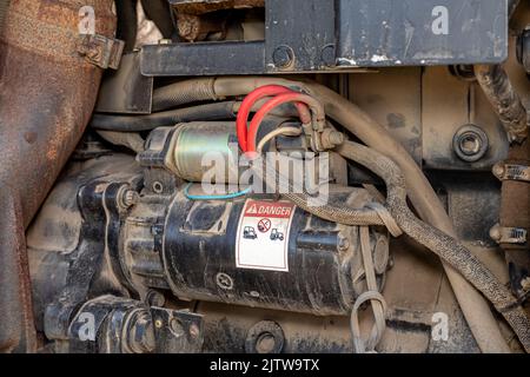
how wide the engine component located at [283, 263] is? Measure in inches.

That'd be about 4 inches.

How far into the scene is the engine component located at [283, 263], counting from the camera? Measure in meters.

It's about 1.09 meters away.

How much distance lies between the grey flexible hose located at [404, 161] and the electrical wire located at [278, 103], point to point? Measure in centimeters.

I'd say 15 centimeters.

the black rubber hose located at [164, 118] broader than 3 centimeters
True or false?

false

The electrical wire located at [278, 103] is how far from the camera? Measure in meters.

It's about 1.06 meters away.

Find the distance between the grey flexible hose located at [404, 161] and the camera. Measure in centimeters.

It's 112 centimeters away.

